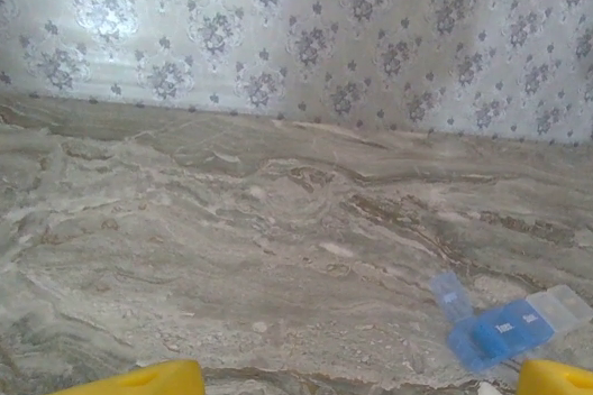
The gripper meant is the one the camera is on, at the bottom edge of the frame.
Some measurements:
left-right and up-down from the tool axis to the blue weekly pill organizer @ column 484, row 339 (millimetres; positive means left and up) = -98, -161
